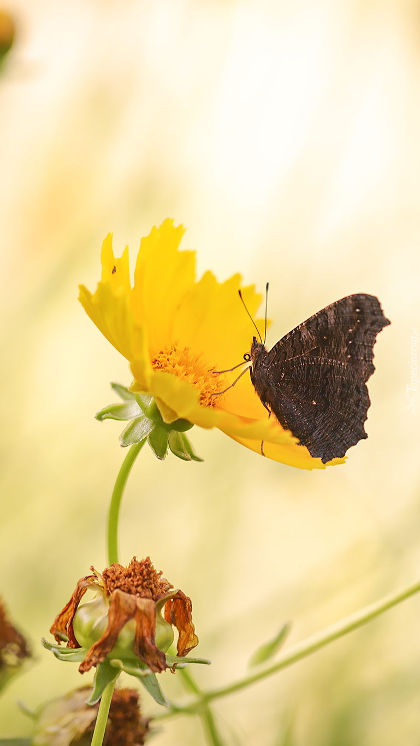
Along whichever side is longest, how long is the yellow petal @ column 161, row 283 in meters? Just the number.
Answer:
0.024
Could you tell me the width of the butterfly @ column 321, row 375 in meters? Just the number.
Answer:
0.032
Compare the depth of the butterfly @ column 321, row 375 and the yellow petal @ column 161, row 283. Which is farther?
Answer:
butterfly
